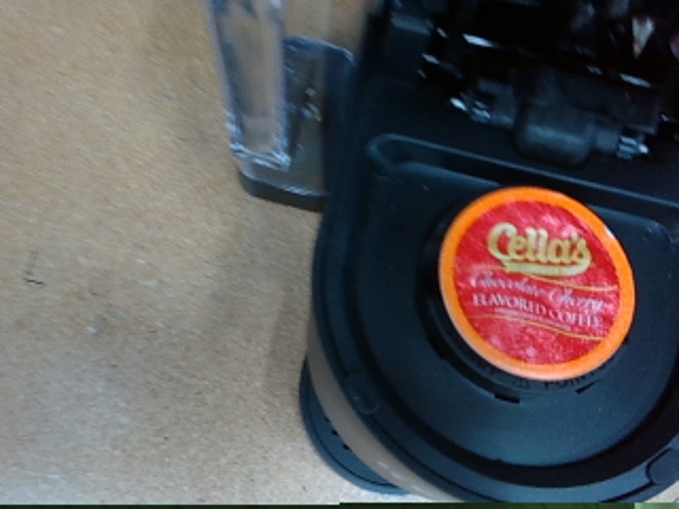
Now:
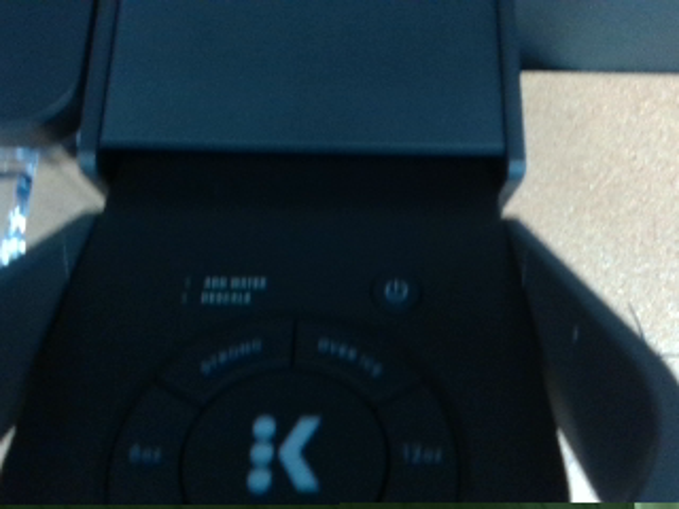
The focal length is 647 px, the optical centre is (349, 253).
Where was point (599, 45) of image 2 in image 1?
out of view
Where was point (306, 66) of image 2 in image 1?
out of view
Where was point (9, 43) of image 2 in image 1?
out of view
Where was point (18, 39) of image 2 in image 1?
out of view
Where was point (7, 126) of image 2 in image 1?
out of view
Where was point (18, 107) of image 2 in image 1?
out of view
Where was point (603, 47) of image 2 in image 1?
out of view
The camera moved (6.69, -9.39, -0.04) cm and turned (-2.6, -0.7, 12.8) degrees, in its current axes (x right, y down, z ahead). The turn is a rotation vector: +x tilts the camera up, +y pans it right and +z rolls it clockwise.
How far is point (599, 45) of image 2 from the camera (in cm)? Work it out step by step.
Match in image 1: out of view, so can't triangulate
Estimated depth ≈ 49.7 cm
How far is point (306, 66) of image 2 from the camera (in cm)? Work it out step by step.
Match in image 1: out of view, so can't triangulate
Estimated depth ≈ 18.2 cm
